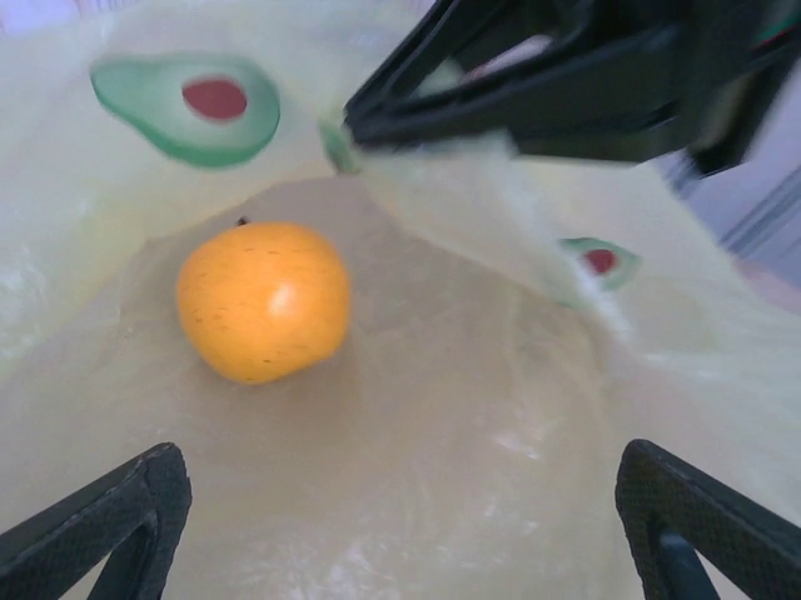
If the image centre were the origin and the x-axis pointed right, would the plastic bag @ (548, 315)'s x value be positive or negative?
A: negative
B: positive
Answer: B
Is the horizontal gap from the orange fruit @ (263, 293) to the right edge bigger than half the image width?
A: yes
B: no
Answer: A
